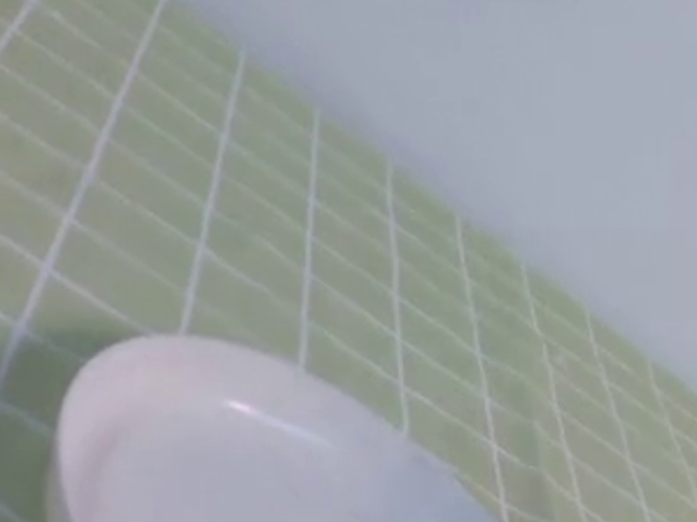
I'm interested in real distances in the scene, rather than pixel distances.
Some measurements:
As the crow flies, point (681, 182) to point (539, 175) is 8.0 cm.
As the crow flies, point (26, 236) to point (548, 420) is 27.5 cm.
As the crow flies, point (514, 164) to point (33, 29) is 28.9 cm.
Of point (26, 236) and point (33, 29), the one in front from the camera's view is point (26, 236).
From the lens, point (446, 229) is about 76.0 cm away.
